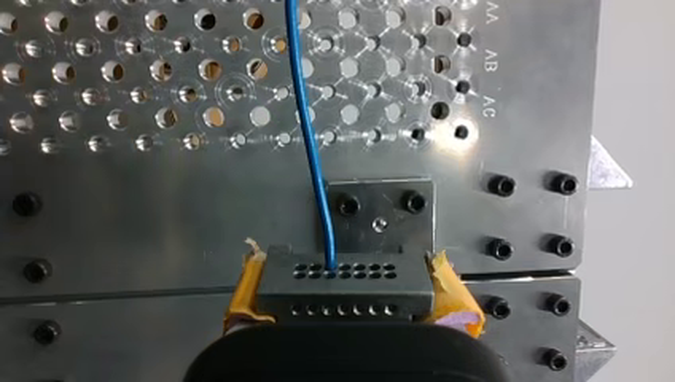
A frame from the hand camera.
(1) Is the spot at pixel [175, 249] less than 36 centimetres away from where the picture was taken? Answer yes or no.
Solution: yes
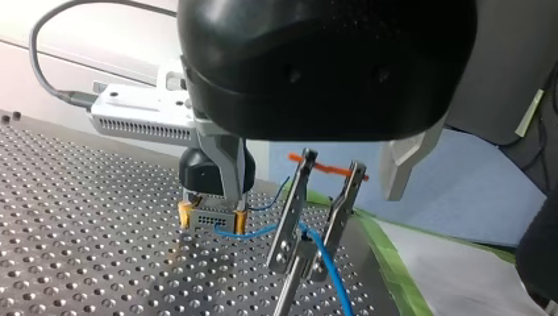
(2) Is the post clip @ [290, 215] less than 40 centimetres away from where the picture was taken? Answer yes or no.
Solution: yes
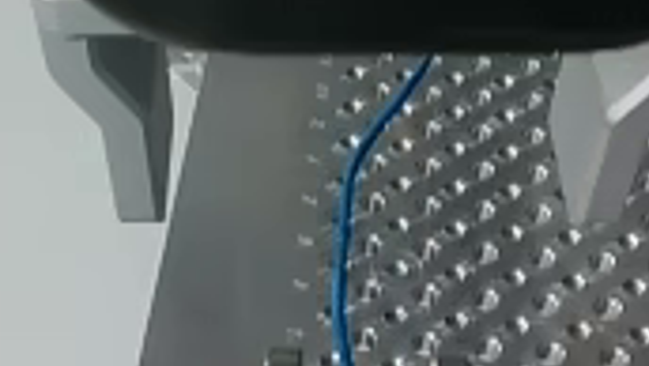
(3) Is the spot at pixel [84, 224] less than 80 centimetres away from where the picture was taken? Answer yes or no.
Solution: no
